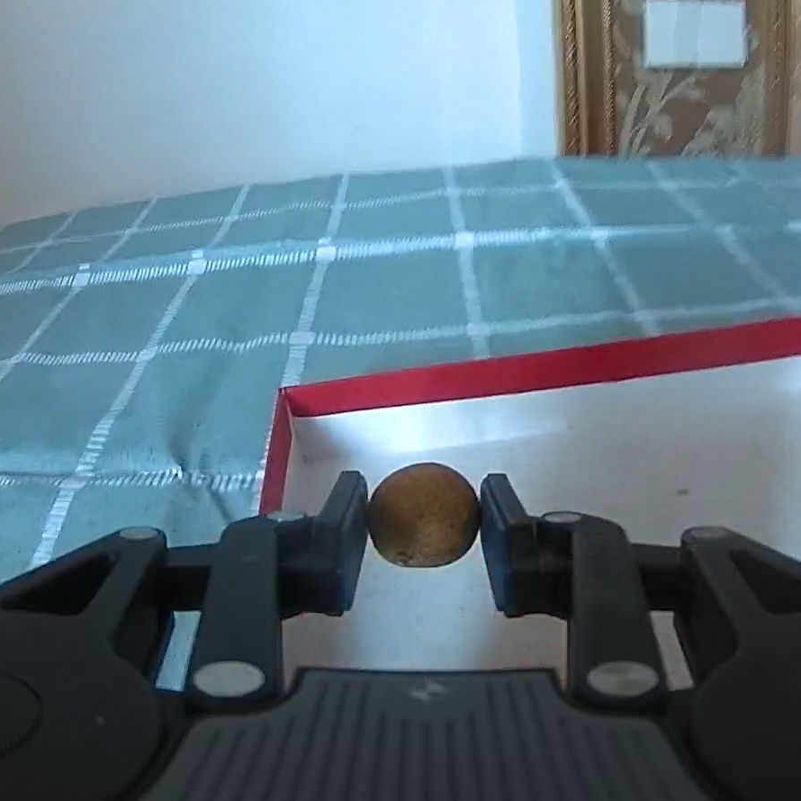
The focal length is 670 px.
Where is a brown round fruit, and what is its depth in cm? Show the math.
Location: (422, 516)
Endpoints: (423, 463), (423, 566)
Size in the image = 566 − 463 = 103 px
True size ≈ 2.1 cm
Depth = focal length × true size / size in the image = 670 × 2.1 / 103 = 13.7 cm
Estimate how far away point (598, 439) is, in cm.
25.4
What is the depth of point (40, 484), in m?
0.253
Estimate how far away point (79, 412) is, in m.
0.300
